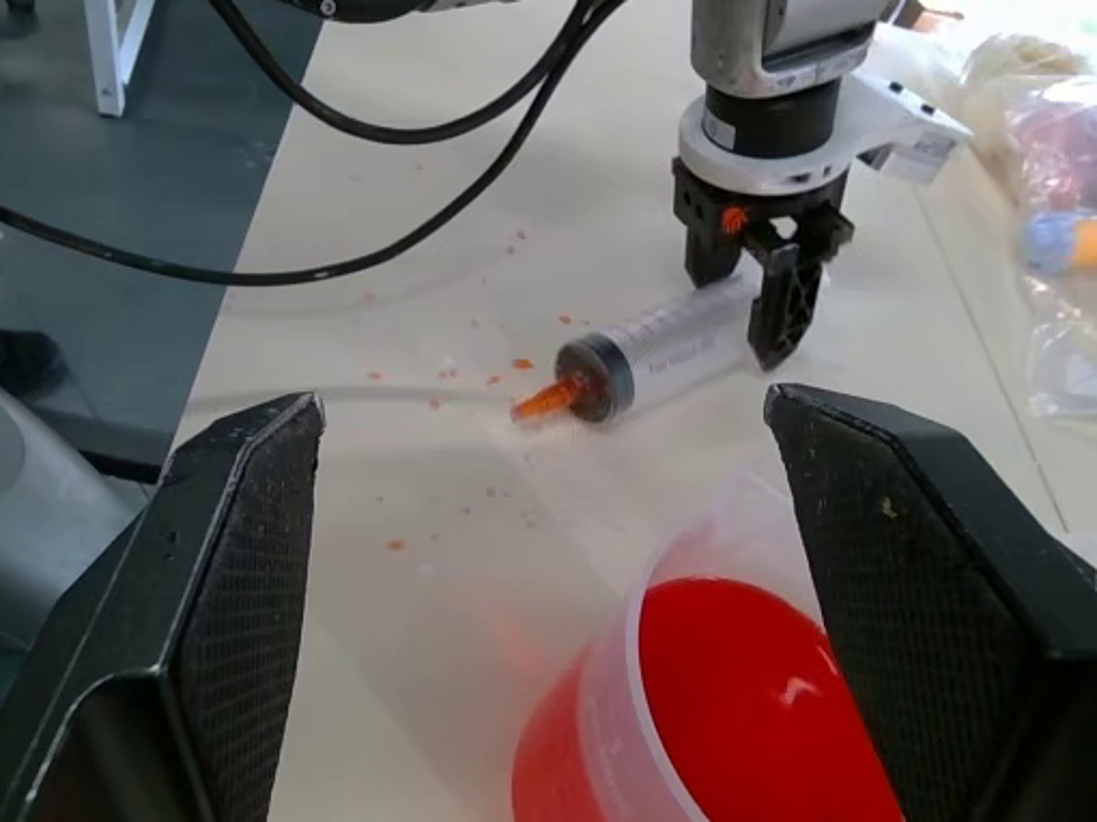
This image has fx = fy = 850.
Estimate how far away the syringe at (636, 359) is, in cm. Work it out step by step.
Real span ≈ 3.5 cm
Edges: (623, 326), (654, 402)
Span in pixels = √((654 - 623)² + (402 - 326)²) = 82 px
Depth = focal length × real span / span in pixels = 850 × 3.5 / 82 = 36.3 cm
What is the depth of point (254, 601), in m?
0.07
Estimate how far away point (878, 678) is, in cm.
7.7
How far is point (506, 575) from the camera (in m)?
0.29
